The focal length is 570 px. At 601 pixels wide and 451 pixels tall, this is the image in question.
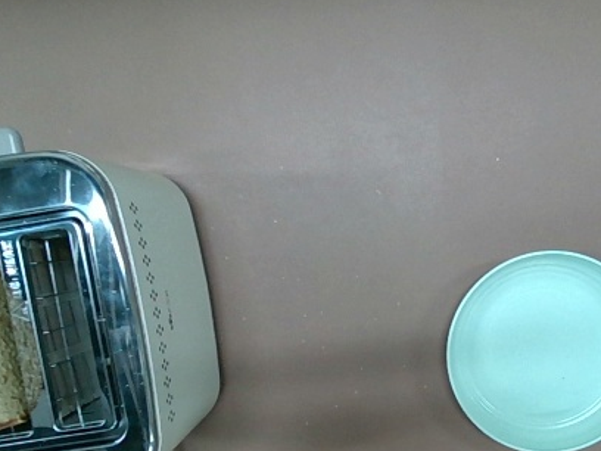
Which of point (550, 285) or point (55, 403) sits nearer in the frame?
point (55, 403)

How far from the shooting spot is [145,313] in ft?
1.369

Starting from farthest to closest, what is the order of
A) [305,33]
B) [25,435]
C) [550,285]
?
[305,33], [550,285], [25,435]

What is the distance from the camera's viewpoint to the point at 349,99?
1.851ft

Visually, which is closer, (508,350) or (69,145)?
(508,350)

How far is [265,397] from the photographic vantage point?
0.574 meters

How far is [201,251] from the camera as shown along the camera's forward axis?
0.584m

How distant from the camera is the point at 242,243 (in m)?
0.578

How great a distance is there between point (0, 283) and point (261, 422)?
27.4 centimetres

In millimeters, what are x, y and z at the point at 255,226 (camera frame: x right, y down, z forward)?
(-43, 2, 576)

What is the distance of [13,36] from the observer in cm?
61.0

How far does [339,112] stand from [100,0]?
10.10 inches

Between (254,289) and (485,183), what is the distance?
25.1cm

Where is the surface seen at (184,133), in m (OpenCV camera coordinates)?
(-0.111, -0.089, 0.586)

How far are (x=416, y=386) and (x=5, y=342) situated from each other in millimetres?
356

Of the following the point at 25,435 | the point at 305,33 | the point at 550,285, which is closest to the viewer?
the point at 25,435

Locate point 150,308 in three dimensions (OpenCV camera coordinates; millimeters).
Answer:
(-107, 61, 427)

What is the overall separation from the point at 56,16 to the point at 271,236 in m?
0.299

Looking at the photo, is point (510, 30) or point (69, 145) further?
point (69, 145)

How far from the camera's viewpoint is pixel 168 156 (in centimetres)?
58.9

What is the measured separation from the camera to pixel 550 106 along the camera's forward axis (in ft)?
1.761

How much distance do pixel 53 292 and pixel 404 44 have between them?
14.86 inches

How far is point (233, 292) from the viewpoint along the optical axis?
22.81 inches
